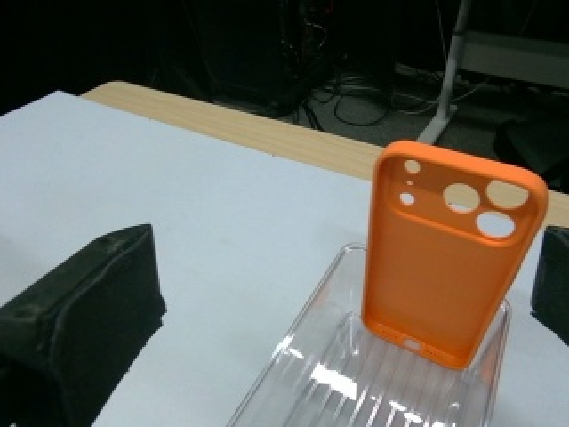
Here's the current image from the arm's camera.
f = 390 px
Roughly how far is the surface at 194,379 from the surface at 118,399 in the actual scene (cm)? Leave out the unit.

5

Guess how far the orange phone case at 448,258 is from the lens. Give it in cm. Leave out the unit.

20

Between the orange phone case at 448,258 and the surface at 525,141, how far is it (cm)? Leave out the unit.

76

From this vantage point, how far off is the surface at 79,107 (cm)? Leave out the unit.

57

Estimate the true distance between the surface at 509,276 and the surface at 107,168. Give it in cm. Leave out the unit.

42

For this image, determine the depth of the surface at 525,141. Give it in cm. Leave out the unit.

80

